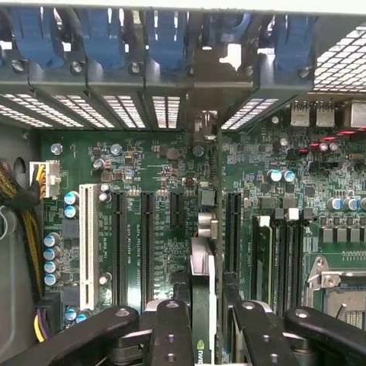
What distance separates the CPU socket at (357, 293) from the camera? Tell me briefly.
Roughly 22.1 centimetres from the viewpoint.
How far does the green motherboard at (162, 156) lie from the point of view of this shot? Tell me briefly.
Looks like 21.5 centimetres.
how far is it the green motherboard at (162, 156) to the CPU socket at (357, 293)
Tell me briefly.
Just about 17.8 centimetres.
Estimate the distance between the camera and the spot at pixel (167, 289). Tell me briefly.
21.7 centimetres.
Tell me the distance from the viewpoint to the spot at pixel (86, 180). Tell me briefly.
Around 21.3 centimetres.
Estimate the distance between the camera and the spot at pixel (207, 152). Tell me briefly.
Maybe 21.7 centimetres.
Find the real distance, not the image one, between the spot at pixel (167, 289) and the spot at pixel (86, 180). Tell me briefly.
roughly 9.8 centimetres
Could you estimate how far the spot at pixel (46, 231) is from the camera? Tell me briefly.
Roughly 21.3 centimetres.
